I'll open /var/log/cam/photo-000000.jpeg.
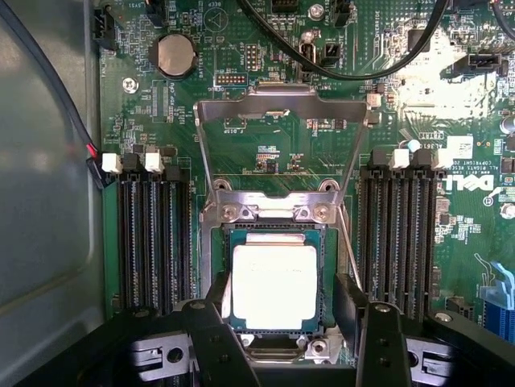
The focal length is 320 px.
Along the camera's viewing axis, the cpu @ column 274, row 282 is 16.0 centimetres out.
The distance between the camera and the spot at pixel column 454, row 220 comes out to 16.5 centimetres.
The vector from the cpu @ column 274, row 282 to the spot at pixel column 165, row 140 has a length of 9.2 centimetres.
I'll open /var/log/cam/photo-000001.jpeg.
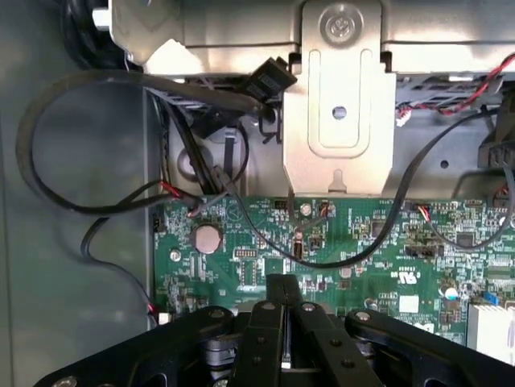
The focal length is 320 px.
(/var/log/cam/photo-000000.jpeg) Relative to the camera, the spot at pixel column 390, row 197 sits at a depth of 16.1 centimetres.
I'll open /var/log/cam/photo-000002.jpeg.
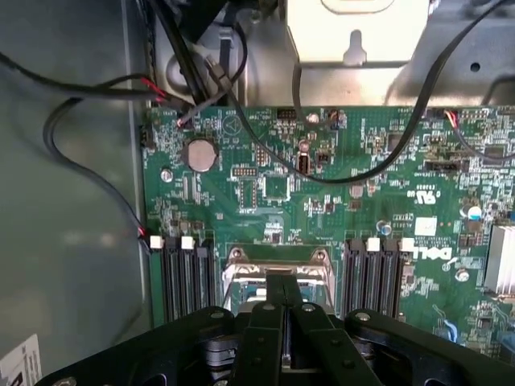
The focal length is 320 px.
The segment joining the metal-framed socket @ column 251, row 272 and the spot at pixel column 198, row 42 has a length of 15.9 centimetres.
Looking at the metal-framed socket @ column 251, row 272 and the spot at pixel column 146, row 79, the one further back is the metal-framed socket @ column 251, row 272.
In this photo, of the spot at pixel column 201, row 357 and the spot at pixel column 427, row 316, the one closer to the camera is the spot at pixel column 201, row 357.
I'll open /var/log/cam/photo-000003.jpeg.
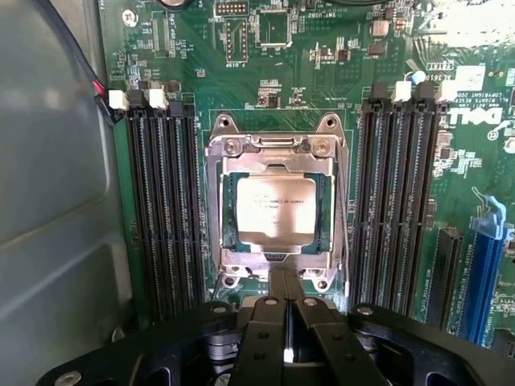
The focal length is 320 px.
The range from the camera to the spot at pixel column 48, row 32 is 13.1 centimetres.
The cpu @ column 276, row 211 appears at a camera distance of 17.3 centimetres.
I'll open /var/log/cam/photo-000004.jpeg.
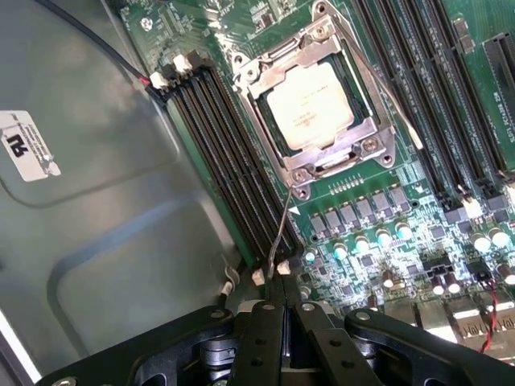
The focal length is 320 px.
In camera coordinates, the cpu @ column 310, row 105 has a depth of 18.7 centimetres.
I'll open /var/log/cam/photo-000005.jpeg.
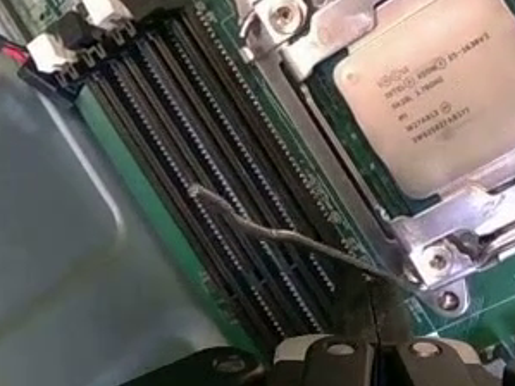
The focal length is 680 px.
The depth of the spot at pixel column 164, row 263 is 19.8 centimetres.
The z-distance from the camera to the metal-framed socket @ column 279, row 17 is 16.1 centimetres.
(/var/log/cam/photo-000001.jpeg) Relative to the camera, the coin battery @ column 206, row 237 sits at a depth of 22.8 centimetres.
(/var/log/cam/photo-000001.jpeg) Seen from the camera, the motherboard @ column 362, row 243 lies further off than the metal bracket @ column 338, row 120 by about 8.6 centimetres.
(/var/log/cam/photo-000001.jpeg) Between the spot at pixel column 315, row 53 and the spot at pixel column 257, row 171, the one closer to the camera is the spot at pixel column 315, row 53.
